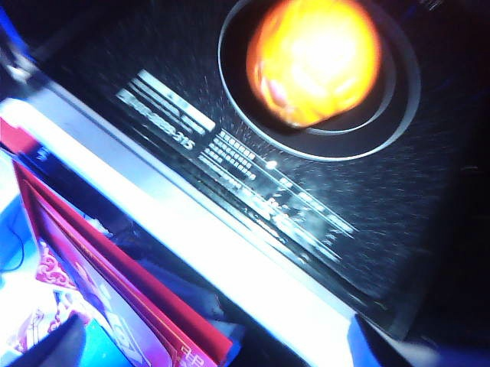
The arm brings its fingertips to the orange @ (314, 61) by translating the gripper 4.1 cm right, 4.0 cm up and 13.0 cm forward.
